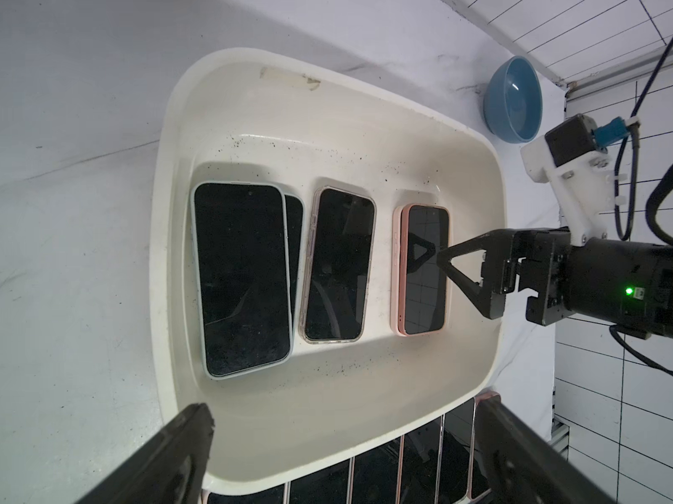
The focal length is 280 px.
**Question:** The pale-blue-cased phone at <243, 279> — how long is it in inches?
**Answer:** 5.8

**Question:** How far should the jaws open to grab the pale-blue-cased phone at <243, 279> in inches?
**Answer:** 2.7

